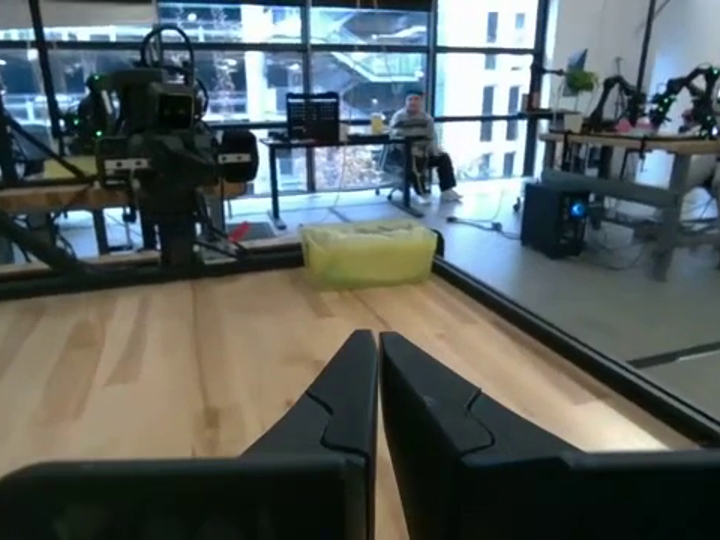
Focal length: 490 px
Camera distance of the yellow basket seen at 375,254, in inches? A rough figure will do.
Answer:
About 26in
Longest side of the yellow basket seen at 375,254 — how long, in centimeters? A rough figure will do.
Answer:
About 18cm
